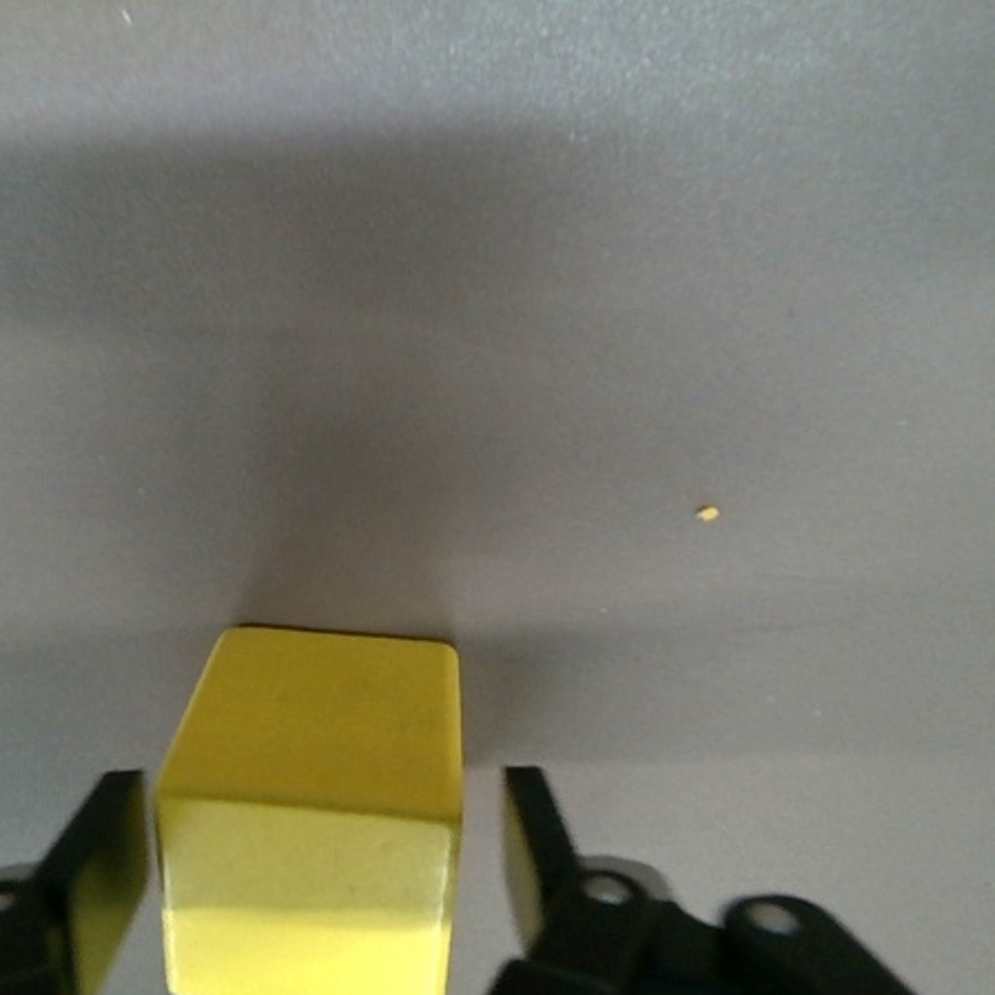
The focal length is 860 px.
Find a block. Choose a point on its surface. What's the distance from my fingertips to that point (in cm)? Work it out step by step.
Where the fingertips would meet: at (323, 803), depth ≈ 16.4 cm
Block: at (309, 843), depth ≈ 13.6 cm
Forward = object depth - fingertip depth = 13.6 - 16.4 = -2.8 cm
Right of the fingertips ≈ 0.0 cm
Down from the fingertips ≈ -0.4 cm
Straight-line distance = √(forward² + right² + down²) = √((-2.8)² + 0.0² + (-0.4)²) = 2.8 cm
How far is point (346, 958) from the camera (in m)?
0.143
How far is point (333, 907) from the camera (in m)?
0.140
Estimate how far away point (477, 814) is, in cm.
19.2
